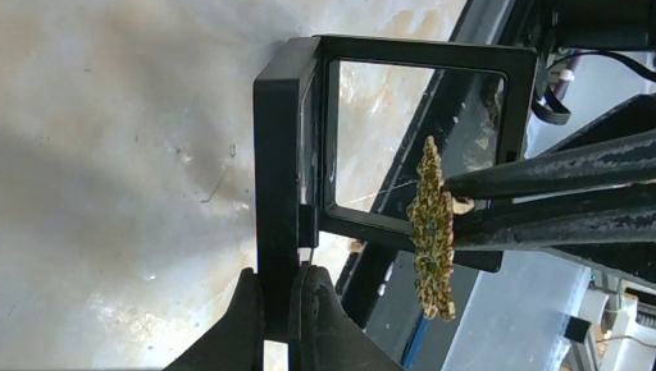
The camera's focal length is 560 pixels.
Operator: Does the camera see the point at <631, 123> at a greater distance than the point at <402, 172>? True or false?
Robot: false
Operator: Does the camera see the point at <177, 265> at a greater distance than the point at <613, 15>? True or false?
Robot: false
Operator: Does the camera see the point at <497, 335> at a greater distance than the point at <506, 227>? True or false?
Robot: true
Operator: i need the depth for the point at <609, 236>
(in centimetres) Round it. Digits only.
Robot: 11
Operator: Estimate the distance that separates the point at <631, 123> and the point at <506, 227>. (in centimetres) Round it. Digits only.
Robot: 6
